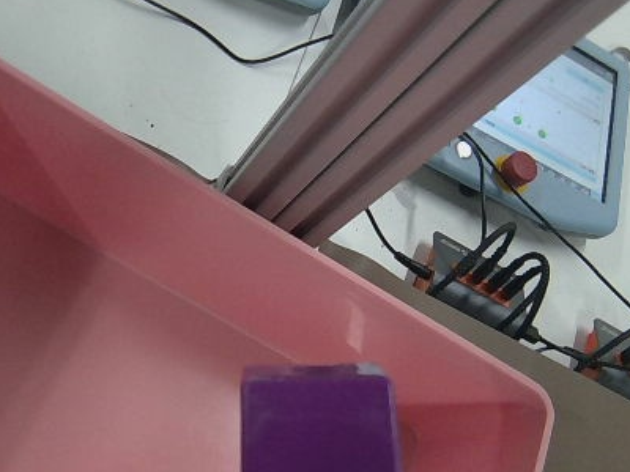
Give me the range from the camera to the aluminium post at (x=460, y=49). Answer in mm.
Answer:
That's 270 mm.
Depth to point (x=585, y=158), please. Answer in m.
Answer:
Estimated at 0.719 m.
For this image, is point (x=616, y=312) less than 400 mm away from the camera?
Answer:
No
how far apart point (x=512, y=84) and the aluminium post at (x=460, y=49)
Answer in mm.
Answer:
It comes to 24 mm.
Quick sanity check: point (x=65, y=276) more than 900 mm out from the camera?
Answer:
No
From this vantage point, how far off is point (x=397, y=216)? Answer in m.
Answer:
I'd say 0.636 m.
